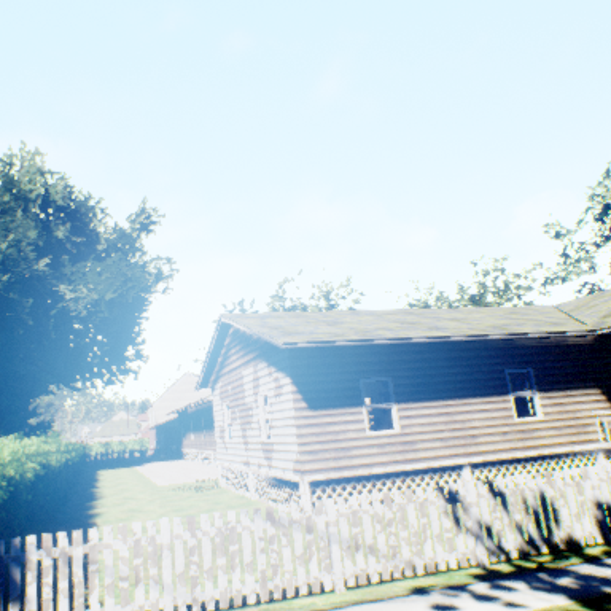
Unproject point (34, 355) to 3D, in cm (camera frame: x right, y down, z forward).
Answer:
(-2248, 424, 3910)

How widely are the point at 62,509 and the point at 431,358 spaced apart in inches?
567

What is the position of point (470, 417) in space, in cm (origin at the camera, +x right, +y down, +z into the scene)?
(475, 339, 1607)

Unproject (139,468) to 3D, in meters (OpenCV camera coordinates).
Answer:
(-13.51, 13.26, 39.29)

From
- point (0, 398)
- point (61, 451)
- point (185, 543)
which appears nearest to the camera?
point (185, 543)

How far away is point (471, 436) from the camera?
1592cm

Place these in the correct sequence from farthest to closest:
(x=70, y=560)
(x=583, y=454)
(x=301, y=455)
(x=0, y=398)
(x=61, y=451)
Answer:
(x=0, y=398), (x=61, y=451), (x=583, y=454), (x=301, y=455), (x=70, y=560)

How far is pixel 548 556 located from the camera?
9.02 metres

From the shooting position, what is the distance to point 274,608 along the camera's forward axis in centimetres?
695

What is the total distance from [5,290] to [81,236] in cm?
891

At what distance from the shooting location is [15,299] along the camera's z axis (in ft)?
119

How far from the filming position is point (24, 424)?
40.4 meters

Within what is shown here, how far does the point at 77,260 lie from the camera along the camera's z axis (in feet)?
143

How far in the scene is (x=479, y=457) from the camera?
1571 cm

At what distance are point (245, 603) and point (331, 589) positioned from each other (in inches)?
52.4

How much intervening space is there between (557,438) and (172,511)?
12.3 meters

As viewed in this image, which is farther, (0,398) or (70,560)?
(0,398)

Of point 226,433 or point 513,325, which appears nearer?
point 513,325

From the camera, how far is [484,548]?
860 centimetres

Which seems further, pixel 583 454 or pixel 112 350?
pixel 112 350

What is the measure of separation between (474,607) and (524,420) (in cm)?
1116

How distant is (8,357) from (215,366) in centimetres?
2528

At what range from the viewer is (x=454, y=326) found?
1686 centimetres
